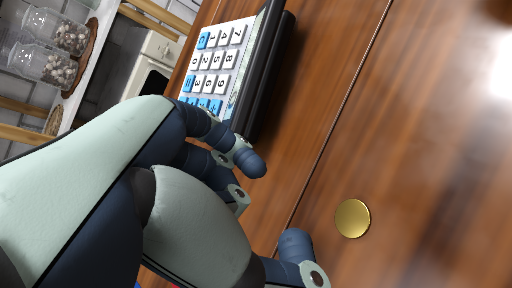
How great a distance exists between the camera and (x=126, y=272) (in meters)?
0.07

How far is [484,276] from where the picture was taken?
0.14m

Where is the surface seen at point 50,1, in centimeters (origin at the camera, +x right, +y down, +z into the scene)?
(-88.9, -61.6, 140.8)

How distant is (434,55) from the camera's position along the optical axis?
180 millimetres

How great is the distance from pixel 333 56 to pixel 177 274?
7.67 inches

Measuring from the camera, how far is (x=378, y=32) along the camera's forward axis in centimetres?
21.3

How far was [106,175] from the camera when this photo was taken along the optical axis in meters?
0.07

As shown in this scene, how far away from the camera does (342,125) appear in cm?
21.2

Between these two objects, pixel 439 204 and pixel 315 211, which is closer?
pixel 439 204

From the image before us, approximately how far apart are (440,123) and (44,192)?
6.83 inches

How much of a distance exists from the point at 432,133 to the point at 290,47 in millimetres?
140

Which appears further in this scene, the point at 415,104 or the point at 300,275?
the point at 415,104

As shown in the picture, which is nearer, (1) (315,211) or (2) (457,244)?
(2) (457,244)

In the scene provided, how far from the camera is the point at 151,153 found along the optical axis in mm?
90

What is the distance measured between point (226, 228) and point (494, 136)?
136mm

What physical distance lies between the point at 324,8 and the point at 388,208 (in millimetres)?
162

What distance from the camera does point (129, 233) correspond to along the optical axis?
69mm

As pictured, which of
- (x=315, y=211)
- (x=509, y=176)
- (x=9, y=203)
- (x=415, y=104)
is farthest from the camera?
(x=315, y=211)

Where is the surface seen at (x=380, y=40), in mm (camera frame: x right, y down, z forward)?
(80, -66, 208)

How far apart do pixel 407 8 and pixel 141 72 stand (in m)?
1.27

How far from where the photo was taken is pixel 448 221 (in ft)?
0.50

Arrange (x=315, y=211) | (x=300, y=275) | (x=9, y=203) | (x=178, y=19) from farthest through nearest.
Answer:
1. (x=178, y=19)
2. (x=315, y=211)
3. (x=300, y=275)
4. (x=9, y=203)

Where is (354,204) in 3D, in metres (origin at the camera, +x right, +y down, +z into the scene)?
(0.057, 0.035, 0.188)
